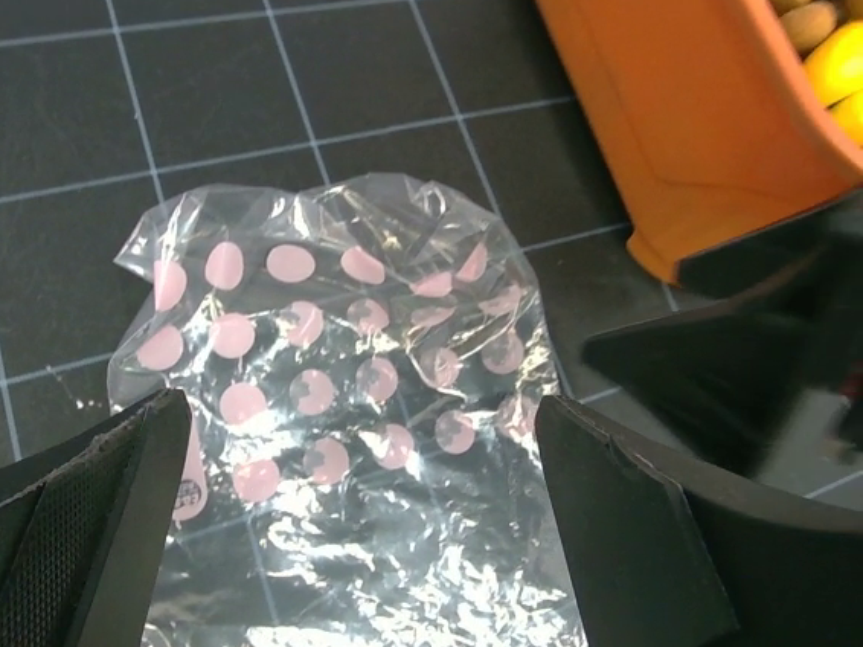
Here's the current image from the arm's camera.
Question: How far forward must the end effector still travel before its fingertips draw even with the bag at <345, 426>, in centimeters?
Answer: Something like 10.2 centimeters.

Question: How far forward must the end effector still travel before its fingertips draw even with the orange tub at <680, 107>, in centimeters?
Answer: Something like 22.9 centimeters.

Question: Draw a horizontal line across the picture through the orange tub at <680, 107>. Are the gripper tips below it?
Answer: Yes.

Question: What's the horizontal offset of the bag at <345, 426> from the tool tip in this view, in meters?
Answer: Estimate: 0.014 meters left.

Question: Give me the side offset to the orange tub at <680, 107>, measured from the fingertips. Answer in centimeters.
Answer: Looks like 17.6 centimeters right.

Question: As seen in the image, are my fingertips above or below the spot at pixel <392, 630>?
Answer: The fingertips appear above the spot at pixel <392, 630> in the image.

